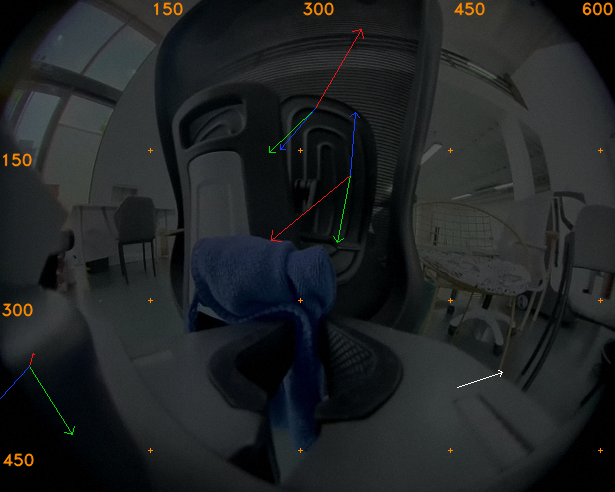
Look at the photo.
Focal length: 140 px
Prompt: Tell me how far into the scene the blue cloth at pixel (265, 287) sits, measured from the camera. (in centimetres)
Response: 8.4 cm, roughly.

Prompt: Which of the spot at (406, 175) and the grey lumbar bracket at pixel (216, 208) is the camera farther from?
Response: the spot at (406, 175)

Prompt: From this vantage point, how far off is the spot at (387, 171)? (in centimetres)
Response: Roughly 16.2 cm.

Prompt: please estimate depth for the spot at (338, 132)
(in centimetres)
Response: I'd say 14.9 cm.

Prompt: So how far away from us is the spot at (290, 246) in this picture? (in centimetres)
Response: Roughly 9.6 cm.

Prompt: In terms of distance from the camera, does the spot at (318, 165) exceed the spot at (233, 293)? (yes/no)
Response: yes

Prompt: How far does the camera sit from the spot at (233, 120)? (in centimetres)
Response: Roughly 15.4 cm from the viewpoint.

